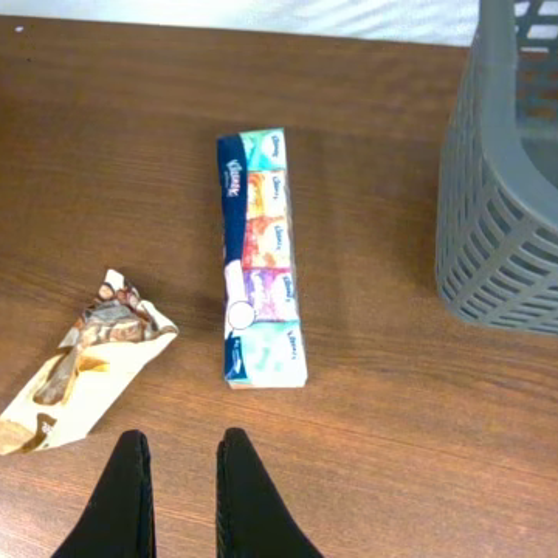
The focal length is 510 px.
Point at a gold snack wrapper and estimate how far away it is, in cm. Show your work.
Location: (121, 334)
Edges: (20, 452), (144, 301)
Apparent span = √((144 - 20)² + (452 - 301)²) = 195 px
Physical span ≈ 18.0 cm
Depth = focal length × physical span / apparent span = 510 × 18.0 / 195 = 47.1 cm
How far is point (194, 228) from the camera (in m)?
0.570
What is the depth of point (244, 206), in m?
0.505
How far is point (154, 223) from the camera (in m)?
0.580
